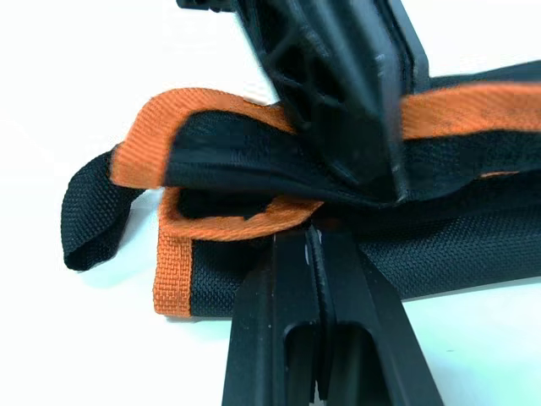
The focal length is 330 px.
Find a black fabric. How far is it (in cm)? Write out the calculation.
Location: (96, 205)
Edges: (64, 198), (124, 225)
Apparent size = √((124 - 64)² + (225 - 198)²) = 66 px
Real size ≈ 1.9 cm
Depth = focal length × real size / apparent size = 330 × 1.9 / 66 = 9.5 cm
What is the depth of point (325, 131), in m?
0.068
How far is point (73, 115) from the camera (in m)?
0.148
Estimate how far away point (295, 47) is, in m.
0.063
